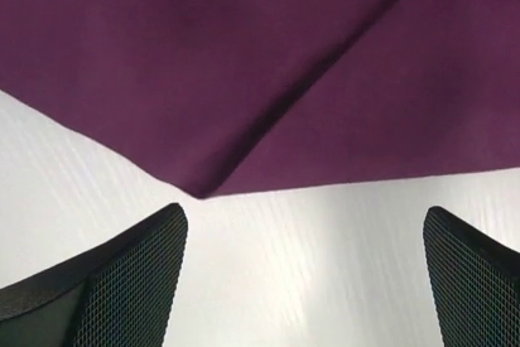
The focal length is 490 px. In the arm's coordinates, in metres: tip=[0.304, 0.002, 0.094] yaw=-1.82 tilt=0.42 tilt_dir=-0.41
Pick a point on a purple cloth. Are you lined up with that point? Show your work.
Purple cloth: at (255, 18)
Spot straight below the gripper: (292, 118)
Gap right in the picture ≈ -0.014 m
Gap up in the picture ≈ 0.045 m
Picture right, in the arm's axes = (cos(yaw), sin(yaw)) = (cos(-1.82), sin(-1.82)) = (-0.247, -0.969)
Picture up, in the arm's axes = (-sin(yaw), cos(yaw)) = (0.969, -0.247)
Move = gap right × picture right + gap up × picture up = -0.014 × (-0.247, -0.969) + 0.045 × (0.969, -0.247) = (0.047, 0.002) m
New position = tip + move = (0.304, 0.002) + (0.047, 0.002) = (0.351, 0.004) m
Distance to move = √(0.047² + 0.002²) = 0.047 m
Lined up (within 0.02 m)? 0.047 ≥ 0.02, so no
